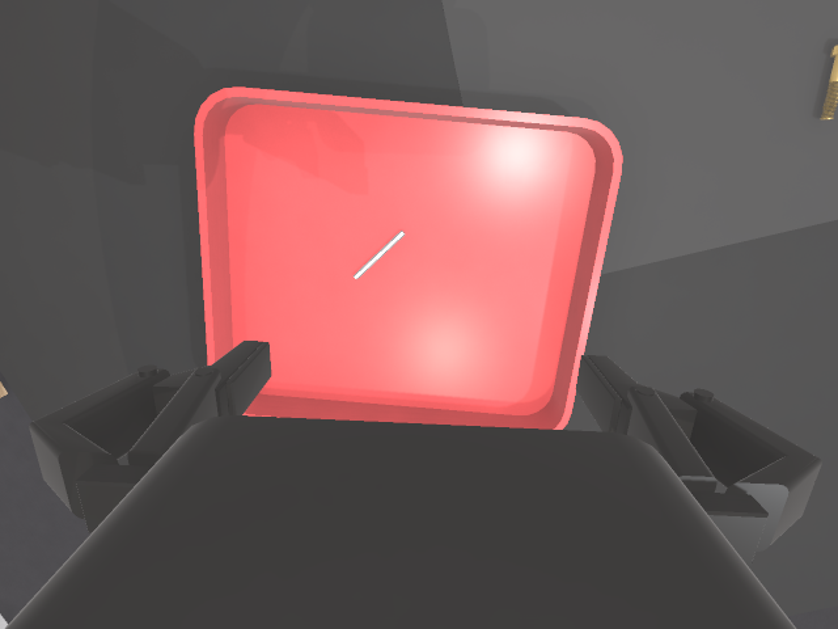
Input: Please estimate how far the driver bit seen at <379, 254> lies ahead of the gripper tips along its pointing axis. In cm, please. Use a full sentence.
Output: Ignoring sideways offset, the driver bit seen at <379, 254> is ahead of the fingertips along the approach axis by 13.5 cm.
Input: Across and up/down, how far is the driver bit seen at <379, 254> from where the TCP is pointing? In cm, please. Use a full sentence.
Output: Centering the claw on the driver bit seen at <379, 254> means moving it 3.0 cm to the left and 1.0 cm up.
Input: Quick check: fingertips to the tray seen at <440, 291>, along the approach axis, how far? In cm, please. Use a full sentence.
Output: Moving straight along its axis, the tool tip reaches the level of the tray seen at <440, 291> after 13.8 cm.
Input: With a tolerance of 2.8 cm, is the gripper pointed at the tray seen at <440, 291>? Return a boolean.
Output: True
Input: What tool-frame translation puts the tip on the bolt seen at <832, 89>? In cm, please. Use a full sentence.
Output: To bring the fingertips to the bolt seen at <832, 89>, the gripper must move 21.8 cm to the right, 10.1 cm up and 14.0 cm forward.
